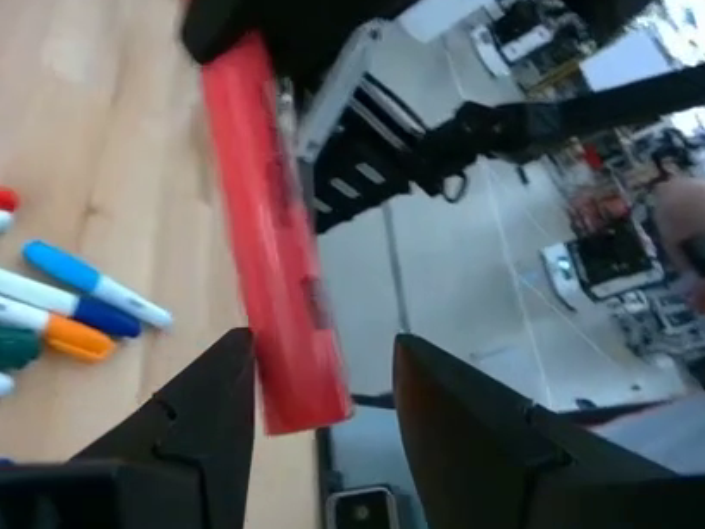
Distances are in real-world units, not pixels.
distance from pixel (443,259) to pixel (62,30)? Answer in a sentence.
Pixel (443,259) and pixel (62,30) sit about 287 centimeters from each other.
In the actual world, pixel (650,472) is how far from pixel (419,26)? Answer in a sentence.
Taking depth into account, pixel (650,472) and pixel (419,26) are 434 centimeters apart.
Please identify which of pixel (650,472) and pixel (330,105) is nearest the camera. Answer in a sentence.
Of pixel (330,105) and pixel (650,472), the one nearer the lens is pixel (650,472).
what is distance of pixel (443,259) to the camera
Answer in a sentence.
Seen from the camera, pixel (443,259) lies at a depth of 312 centimeters.
